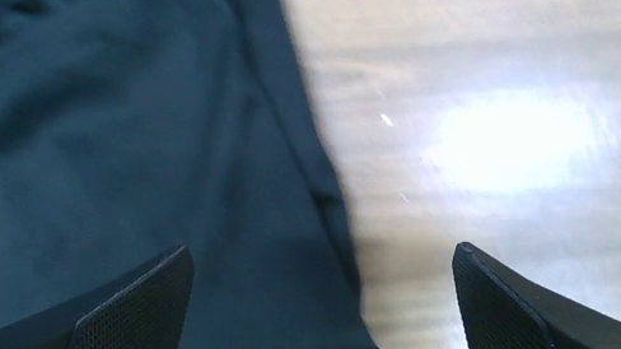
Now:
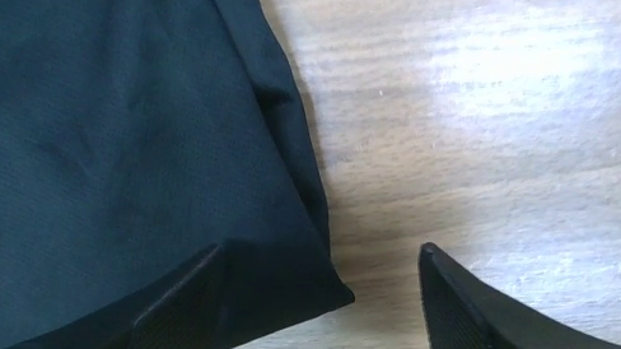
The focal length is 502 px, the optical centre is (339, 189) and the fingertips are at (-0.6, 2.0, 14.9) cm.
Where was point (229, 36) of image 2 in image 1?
[293, 153]
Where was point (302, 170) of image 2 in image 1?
[344, 253]
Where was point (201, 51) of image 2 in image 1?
[273, 165]
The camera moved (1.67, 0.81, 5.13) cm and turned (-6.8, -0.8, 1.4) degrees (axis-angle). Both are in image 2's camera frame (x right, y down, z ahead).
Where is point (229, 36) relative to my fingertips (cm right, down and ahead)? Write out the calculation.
Same point in image 1: (293, 153)
Lens distortion: small
With the camera's turn undone = (293, 153) rotated by (6.8, 0.8, -1.4) degrees = (298, 93)
Disparity in x = 298 - 229 = 69 px
Pixels from centre = 298 - 339 = -41 px
Depth = (focal length * move right - pixels from centre * move ahead) / disparity = (502 * 1.67 - (-41) * 5.13) / 69 = (838.34 - (-210.33)) / 69 = 1048.67 / 69 = 15.2 cm
Right of the camera = (x - centre x) * depth / focal length = (229 - 339) * 15.2 / 502 = -3.3 cm
Down from the camera = (y - centre y) * depth / focal length = (36 - 189) * 15.2 / 502 = -4.6 cm
From the fingertips = (right, down, depth) - fingertips = (-3.3, -4.6, 15.2) - (-0.6, 2.0, 14.9) = (-2.7, -6.6, 0.3) cm
Is that point where the fingertips would close? no
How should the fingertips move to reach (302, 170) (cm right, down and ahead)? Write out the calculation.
Same point in image 1: (344, 253)
Lens distortion: small
With the camera's turn undone = (344, 253) rotated by (6.8, 0.8, -1.4) degrees = (352, 193)
Disparity in x = 352 - 302 = 50 px
Pixels from centre = 352 - 339 = 13 px
Depth = (focal length * move right - pixels from centre * move ahead) / disparity = (502 * 1.67 - 13 * 5.13) / 50 = (838.34 - 66.69) / 50 = 771.65 / 50 = 15.4 cm
Right of the camera = (x - centre x) * depth / focal length = (302 - 339) * 15.4 / 502 = -1.1 cm
Down from the camera = (y - centre y) * depth / focal length = (170 - 189) * 15.4 / 502 = -0.6 cm
From the fingertips = (right, down, depth) - fingertips = (-1.1, -0.6, 15.4) - (-0.6, 2.0, 14.9) = (-0.5, -2.6, 0.5) cm
Is that point where the fingertips would close? no
